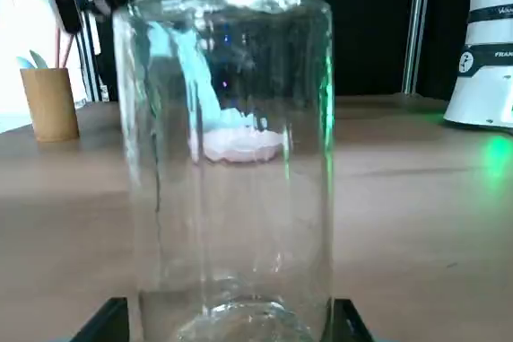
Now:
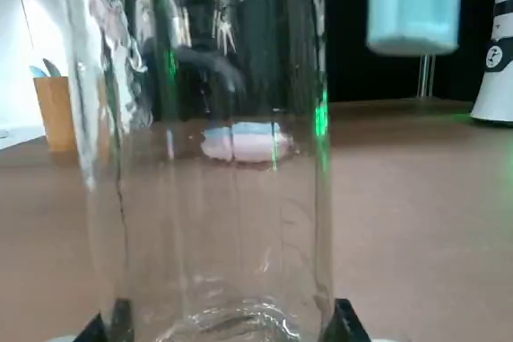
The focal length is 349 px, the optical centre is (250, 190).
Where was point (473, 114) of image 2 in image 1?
[446, 116]
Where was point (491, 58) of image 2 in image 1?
[464, 64]
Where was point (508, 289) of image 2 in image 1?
[430, 283]
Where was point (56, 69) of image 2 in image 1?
[42, 60]
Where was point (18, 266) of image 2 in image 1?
[6, 255]
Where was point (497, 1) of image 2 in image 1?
[471, 8]
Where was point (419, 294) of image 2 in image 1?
[355, 287]
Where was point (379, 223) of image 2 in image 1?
[336, 222]
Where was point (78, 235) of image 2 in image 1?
[62, 227]
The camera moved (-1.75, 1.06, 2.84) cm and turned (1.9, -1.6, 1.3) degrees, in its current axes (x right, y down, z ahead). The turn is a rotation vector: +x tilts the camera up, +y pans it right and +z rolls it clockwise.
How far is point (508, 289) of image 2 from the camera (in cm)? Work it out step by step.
In image 1: (430, 283)
Lens distortion: small
Without the rotation = (430, 283) rotated by (-1.9, 1.6, -1.3) degrees = (447, 293)
Parallax in x = 447 - 508 = -61 px
Pixels from centre = 447 - 250 = 197 px
Depth = (focal length × move right - pixels from centre × move ahead) / parallax = (349 × (-1.75) - 197 × 2.84) / (-61) = (-610.75 - 559.48) / (-61) = -1170.23 / (-61) = 19.2 cm
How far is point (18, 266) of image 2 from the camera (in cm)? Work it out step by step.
In image 1: (6, 255)
Lens distortion: small
Without the rotation = (6, 255) rotated by (-1.9, 1.6, -1.3) degrees = (20, 271)
Parallax in y = 271 - 266 = 5 px, too small to triangulate
Depth ≈ 23.8 cm
